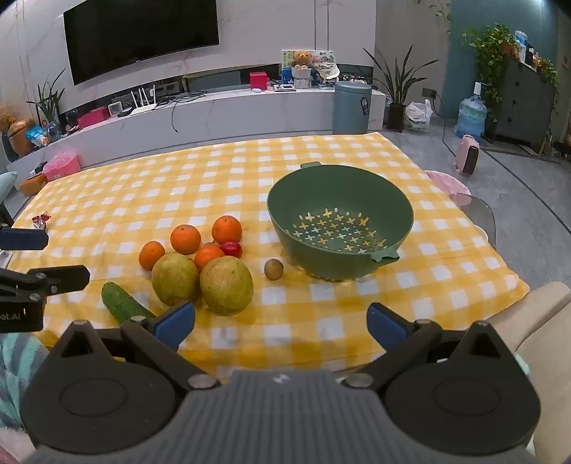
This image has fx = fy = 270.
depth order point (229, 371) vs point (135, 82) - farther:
point (135, 82)
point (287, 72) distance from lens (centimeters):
172.9
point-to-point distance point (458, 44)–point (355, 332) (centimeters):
274.9
